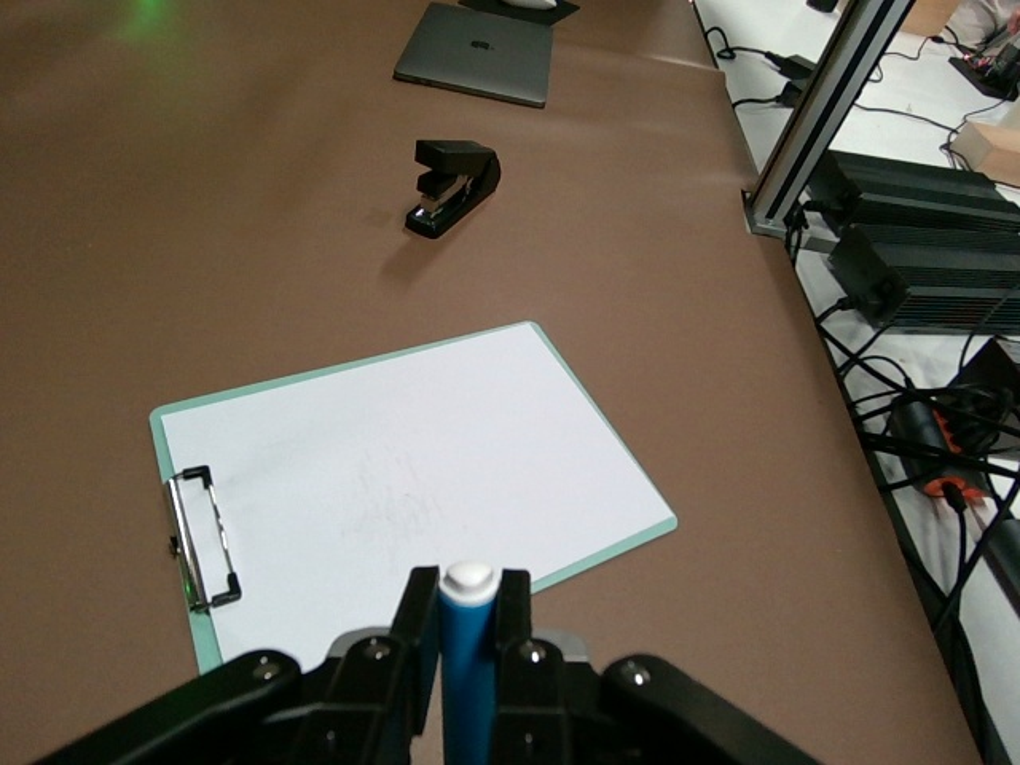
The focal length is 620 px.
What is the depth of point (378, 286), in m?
0.549
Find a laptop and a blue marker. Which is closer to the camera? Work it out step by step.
Laptop: pixel (462, 48), depth ≈ 92.5 cm
Blue marker: pixel (469, 585), depth ≈ 13.8 cm
Compare the depths: 13.8 < 92.5
Answer: blue marker
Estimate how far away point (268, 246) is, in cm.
55.8
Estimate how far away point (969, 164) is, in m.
1.019
